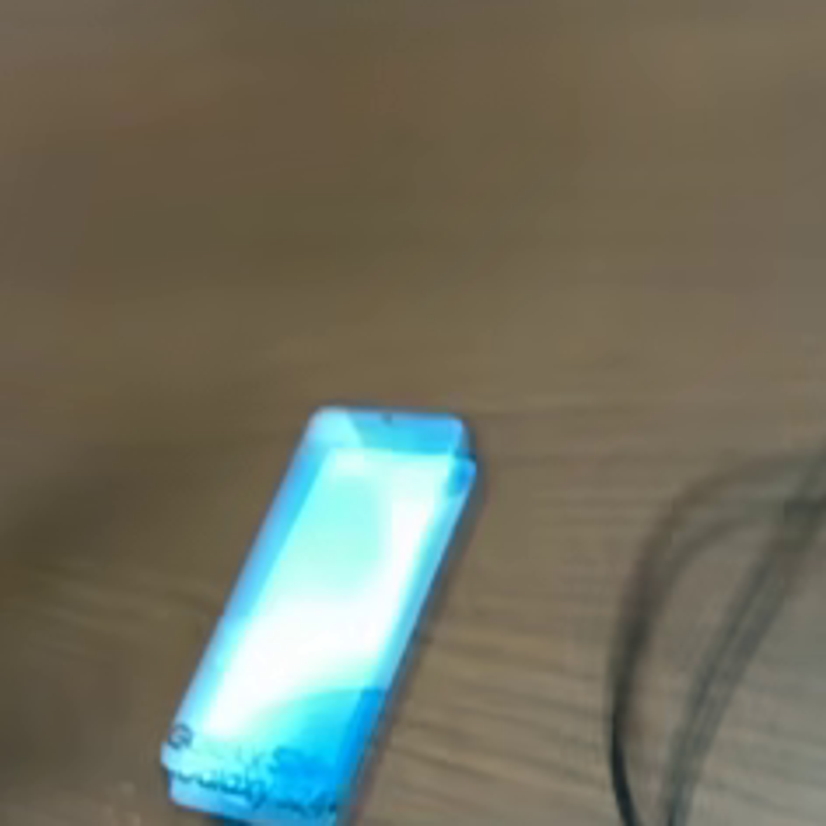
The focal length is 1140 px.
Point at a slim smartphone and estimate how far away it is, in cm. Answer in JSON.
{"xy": [274, 722], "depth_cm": 39.8}
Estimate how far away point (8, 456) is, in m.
0.538
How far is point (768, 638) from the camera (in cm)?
36.8
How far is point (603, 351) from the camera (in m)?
0.458
